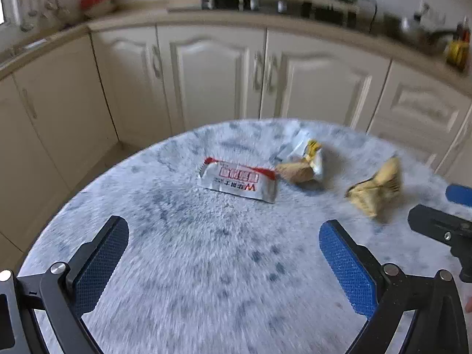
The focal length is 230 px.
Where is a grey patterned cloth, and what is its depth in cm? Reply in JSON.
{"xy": [221, 283], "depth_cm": 16.7}
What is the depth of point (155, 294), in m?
0.157
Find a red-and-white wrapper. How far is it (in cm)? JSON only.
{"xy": [247, 182], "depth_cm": 25.1}
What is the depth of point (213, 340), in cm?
13.0
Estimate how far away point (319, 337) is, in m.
0.125
